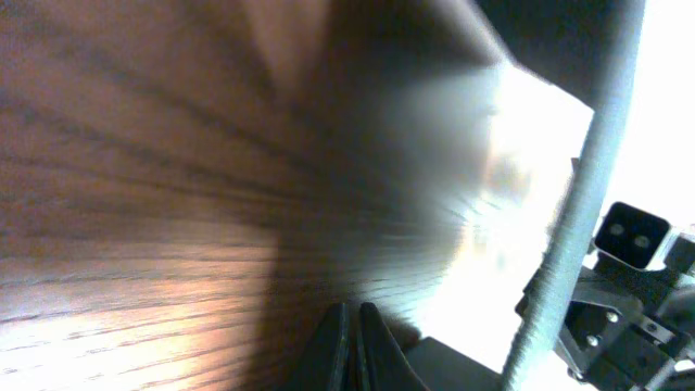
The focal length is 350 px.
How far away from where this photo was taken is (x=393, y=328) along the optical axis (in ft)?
0.80

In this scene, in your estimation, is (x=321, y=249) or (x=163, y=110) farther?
(x=321, y=249)

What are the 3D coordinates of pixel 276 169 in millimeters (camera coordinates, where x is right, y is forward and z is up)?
(-25, 121, 9)

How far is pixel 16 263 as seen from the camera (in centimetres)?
7.3

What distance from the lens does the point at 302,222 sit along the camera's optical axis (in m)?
0.14

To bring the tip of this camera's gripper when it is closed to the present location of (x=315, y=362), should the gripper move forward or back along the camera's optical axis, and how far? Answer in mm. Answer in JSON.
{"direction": "back", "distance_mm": 33}

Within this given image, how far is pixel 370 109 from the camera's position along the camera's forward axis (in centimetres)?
15.1

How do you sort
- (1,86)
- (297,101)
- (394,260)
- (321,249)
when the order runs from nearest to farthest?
(1,86), (297,101), (321,249), (394,260)

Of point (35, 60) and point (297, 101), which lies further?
point (297, 101)

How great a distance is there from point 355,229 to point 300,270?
0.04 metres

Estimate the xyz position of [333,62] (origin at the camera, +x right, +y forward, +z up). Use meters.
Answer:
(-0.006, 0.127, 0.048)

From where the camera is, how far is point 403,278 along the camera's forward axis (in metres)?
0.23

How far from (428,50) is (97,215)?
0.15 meters

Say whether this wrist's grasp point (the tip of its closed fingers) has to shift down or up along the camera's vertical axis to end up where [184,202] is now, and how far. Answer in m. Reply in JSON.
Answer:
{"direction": "up", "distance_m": 0.032}

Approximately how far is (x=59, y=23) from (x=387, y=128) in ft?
0.40

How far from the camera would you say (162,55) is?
8.3cm

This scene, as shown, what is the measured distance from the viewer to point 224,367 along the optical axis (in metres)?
0.13

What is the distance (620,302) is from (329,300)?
0.663ft

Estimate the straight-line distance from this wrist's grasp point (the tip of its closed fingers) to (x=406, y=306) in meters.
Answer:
0.17

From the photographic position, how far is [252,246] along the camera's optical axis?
0.12 metres

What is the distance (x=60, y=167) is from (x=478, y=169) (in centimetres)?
27.0

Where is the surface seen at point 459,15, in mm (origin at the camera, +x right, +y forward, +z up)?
(59, 189, 98)

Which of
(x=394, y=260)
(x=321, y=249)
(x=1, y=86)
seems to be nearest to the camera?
(x=1, y=86)

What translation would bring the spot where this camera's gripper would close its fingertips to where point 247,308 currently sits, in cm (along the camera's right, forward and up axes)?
(-3.7, 3.4, -0.8)

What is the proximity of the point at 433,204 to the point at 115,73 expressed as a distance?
194 mm

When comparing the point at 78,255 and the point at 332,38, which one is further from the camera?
the point at 332,38

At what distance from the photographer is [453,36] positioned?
18.9 centimetres
